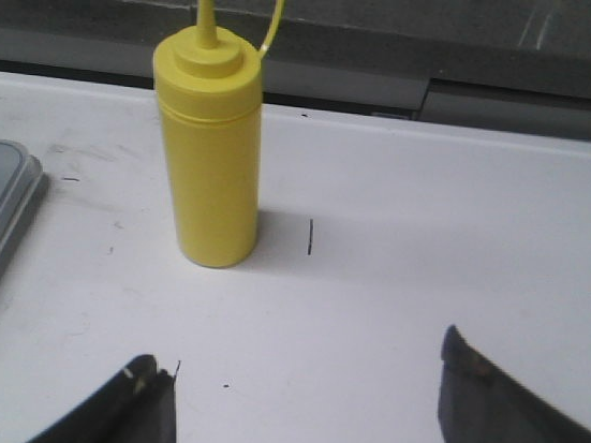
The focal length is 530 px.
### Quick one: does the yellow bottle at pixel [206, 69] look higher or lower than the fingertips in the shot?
higher

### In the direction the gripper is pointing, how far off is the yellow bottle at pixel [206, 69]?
19.7 cm

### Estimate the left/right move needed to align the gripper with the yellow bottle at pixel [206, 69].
left 5.0 cm

